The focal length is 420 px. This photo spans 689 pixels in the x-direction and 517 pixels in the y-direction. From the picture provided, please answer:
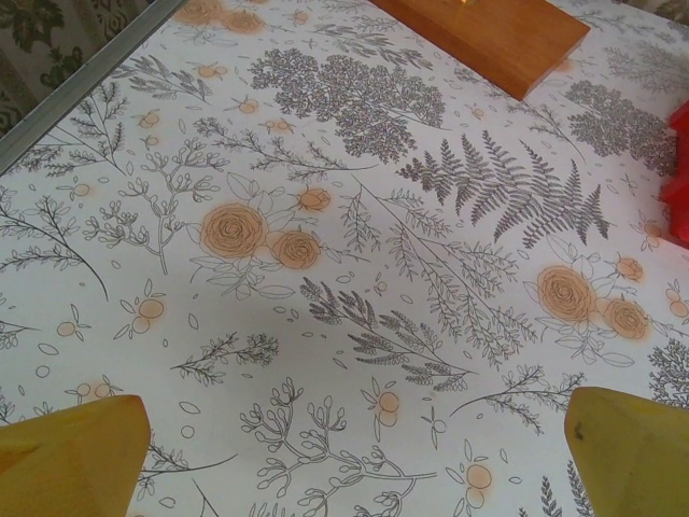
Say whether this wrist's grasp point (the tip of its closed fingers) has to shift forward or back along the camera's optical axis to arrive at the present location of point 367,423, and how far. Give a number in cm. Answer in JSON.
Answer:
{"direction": "forward", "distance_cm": 12.5}

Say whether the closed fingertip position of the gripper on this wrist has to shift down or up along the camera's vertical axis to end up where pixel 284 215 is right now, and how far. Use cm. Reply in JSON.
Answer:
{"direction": "up", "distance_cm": 6.2}

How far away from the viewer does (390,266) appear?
0.864 feet

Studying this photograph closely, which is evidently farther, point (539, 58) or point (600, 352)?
point (539, 58)

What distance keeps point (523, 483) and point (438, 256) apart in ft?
0.440

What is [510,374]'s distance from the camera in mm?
241

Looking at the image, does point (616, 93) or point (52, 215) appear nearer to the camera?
point (52, 215)

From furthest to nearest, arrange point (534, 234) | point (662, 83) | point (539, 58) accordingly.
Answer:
point (662, 83), point (539, 58), point (534, 234)

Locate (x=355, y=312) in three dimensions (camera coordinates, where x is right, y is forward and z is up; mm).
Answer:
(4, 246, -31)

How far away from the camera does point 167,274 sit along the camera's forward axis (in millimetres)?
242

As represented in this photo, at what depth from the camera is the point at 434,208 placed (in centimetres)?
28.9

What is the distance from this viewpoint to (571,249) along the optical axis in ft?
0.945

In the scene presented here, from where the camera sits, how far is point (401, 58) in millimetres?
357

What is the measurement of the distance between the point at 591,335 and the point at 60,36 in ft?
1.513

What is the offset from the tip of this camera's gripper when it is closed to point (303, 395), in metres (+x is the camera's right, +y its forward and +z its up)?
(-0.026, 0.127, -0.038)

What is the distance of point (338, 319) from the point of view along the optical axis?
243 mm

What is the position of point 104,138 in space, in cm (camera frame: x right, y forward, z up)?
(-16.3, 27.9, 8.1)

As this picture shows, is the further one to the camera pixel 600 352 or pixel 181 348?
pixel 600 352

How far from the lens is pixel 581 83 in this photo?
37.6cm

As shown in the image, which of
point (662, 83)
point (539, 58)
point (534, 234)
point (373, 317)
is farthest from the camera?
point (662, 83)

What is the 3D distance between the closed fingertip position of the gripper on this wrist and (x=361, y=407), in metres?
0.136

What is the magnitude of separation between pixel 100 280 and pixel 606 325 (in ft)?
1.006

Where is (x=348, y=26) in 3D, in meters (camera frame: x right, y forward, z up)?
(0.000, 0.368, 0.205)

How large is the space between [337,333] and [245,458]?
0.258 feet

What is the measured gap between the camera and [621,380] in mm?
249

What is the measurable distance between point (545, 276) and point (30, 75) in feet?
1.374

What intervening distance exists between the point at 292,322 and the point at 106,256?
0.115m
